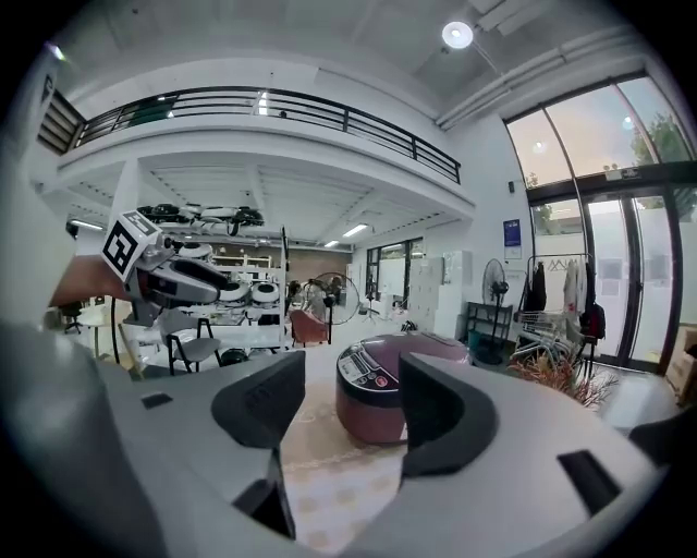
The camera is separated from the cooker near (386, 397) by 0.24 m.
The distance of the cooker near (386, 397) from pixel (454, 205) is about 3.22 m.
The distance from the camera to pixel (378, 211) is 3.70 m.
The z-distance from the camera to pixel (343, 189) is 2.71 m.
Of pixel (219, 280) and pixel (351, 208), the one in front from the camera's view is pixel (219, 280).
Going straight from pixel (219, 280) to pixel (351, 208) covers 3.61 m.
